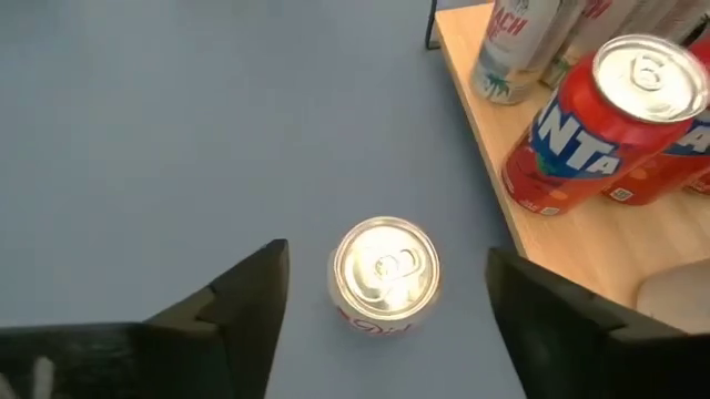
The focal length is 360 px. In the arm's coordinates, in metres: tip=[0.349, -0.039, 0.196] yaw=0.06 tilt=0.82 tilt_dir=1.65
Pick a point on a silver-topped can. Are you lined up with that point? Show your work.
Silver-topped can: pixel (386, 275)
Spot straight below the gripper: (382, 310)
Gap right in the picture ≈ 0.003 m
Gap up in the picture ≈ 0.017 m
Picture right, in the arm's axes = (cos(yaw), sin(yaw)) = (cos(0.06), sin(0.06)) = (0.998, 0.060)
Picture up, in the arm's axes = (-sin(yaw), cos(yaw)) = (-0.060, 0.998)
Move = gap right * picture right + gap up * picture up = 0.003 * (0.998, 0.060) + 0.017 * (-0.060, 0.998) = (0.002, 0.017) m
Target = tip + move = (0.349, -0.039) + (0.002, 0.017) = (0.351, -0.022) m
Distance to move = sqrt(0.002^2 + 0.017^2) = 0.017 m
Lined up (within 0.02 m)? 0.017 < 0.02, so yes
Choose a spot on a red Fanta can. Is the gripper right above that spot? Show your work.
Red Fanta can: pixel (600, 122)
Spot straight below the gripper: (382, 310)
Gap right in the picture ≈ 0.113 m
Gap up in the picture ≈ 0.087 m
Picture right, in the arm's axes = (cos(yaw), sin(yaw)) = (cos(0.06), sin(0.06)) = (0.998, 0.060)
Picture up, in the arm's axes = (-sin(yaw), cos(yaw)) = (-0.060, 0.998)
Move = gap right * picture right + gap up * picture up = 0.113 * (0.998, 0.060) + 0.087 * (-0.060, 0.998) = (0.108, 0.094) m
Target = tip + move = (0.349, -0.039) + (0.108, 0.094) = (0.457, 0.055) m
Distance to move = sqrt(0.108^2 + 0.094^2) = 0.143 m
Lined up (within 0.02 m)? 0.143 >= 0.02, so no
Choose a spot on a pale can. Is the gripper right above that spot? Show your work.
Pale can: pixel (521, 44)
Spot straight below the gripper: (382, 310)
Gap right in the picture ≈ 0.112 m
Gap up in the picture ≈ 0.196 m
Picture right, in the arm's axes = (cos(yaw), sin(yaw)) = (cos(0.06), sin(0.06)) = (0.998, 0.060)
Picture up, in the arm's axes = (-sin(yaw), cos(yaw)) = (-0.060, 0.998)
Move = gap right * picture right + gap up * picture up = 0.112 * (0.998, 0.060) + 0.196 * (-0.060, 0.998) = (0.100, 0.202) m
Target = tip + move = (0.349, -0.039) + (0.100, 0.202) = (0.449, 0.163) m
Distance to move = sqrt(0.100^2 + 0.202^2) = 0.225 m
Lined up (within 0.02 m)? 0.225 >= 0.02, so no
